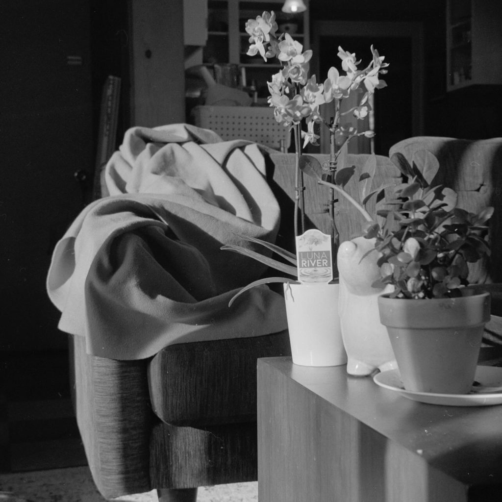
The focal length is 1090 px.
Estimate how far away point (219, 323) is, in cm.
271.6
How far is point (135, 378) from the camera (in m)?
2.597
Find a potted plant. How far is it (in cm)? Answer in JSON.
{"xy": [294, 114], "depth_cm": 190.3}
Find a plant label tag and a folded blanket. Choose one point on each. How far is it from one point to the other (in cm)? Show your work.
Plant label tag: at (314, 257), depth ≈ 191.9 cm
Folded blanket: at (167, 247), depth ≈ 284.1 cm
Offset in the image plane ≈ 33.0 cm
Depth offset = 284.1 - 191.9 = 92.2 cm
Distance = √(offset in the image plane² + depth offset²) = √(33.0² + 92.2²) = 97.9 cm
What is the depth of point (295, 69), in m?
1.905
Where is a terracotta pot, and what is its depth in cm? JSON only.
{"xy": [436, 340], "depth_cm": 158.4}
